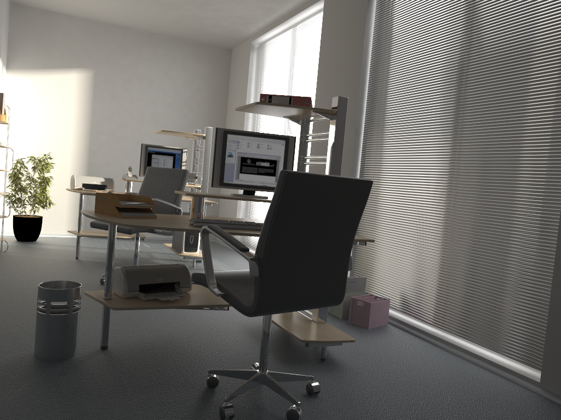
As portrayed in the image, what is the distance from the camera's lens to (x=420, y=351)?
311cm

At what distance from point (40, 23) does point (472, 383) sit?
654 cm

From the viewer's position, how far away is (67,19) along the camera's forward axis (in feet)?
21.3

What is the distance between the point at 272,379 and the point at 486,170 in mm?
1918

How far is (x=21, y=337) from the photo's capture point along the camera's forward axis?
2.74 m

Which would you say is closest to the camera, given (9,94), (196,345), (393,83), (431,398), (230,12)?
(431,398)

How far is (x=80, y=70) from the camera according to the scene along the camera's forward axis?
660 cm

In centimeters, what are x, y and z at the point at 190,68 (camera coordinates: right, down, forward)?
(-134, -212, 724)

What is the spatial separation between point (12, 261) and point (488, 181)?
14.2 feet

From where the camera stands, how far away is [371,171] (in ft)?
13.8

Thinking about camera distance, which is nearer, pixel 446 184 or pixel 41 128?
pixel 446 184

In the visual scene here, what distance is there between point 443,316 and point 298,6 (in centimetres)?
380

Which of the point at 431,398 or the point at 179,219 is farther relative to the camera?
the point at 179,219

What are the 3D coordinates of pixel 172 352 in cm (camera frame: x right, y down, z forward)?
(-60, 80, 272)

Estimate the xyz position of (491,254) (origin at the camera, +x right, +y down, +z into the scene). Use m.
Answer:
(1.31, 0.28, 3.02)

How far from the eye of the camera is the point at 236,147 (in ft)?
10.0

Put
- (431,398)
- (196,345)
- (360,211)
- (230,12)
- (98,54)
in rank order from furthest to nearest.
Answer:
(98,54)
(230,12)
(196,345)
(431,398)
(360,211)

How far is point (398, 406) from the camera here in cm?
229

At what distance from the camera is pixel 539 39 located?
2.80m

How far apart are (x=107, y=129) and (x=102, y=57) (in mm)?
979

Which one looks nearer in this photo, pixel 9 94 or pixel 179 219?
pixel 179 219

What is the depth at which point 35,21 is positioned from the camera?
6.33 m

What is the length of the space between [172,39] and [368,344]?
561cm
